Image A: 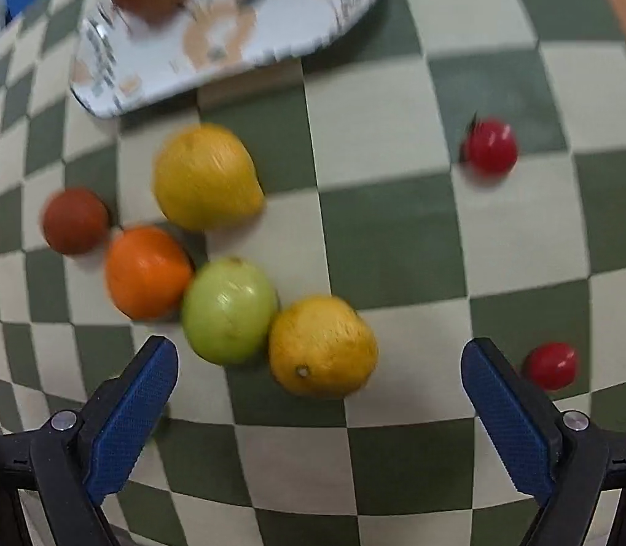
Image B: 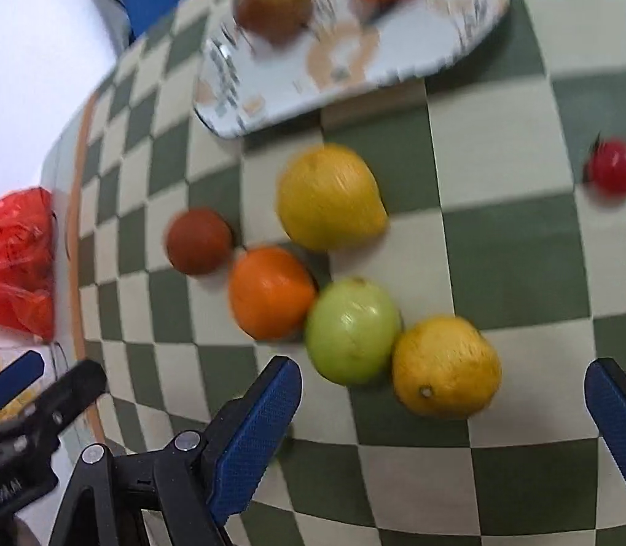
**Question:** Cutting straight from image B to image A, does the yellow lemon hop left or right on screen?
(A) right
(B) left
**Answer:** B

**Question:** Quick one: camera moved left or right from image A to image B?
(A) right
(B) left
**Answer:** B

